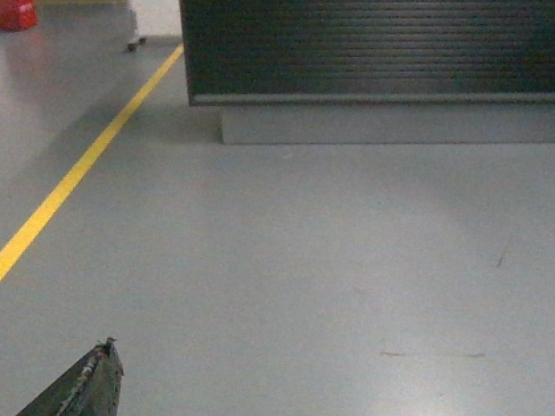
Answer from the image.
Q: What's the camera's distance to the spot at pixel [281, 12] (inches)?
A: The spot at pixel [281, 12] sits about 61 inches away.
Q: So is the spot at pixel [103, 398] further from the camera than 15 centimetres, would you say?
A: No
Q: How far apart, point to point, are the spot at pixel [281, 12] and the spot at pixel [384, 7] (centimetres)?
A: Around 29 centimetres, point to point.
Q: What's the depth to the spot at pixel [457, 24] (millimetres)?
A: Depth: 1563 millimetres.
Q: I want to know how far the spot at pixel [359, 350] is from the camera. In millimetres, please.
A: Maybe 919 millimetres.
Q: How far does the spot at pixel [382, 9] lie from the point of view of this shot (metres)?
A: Somewhere near 1.54 metres.
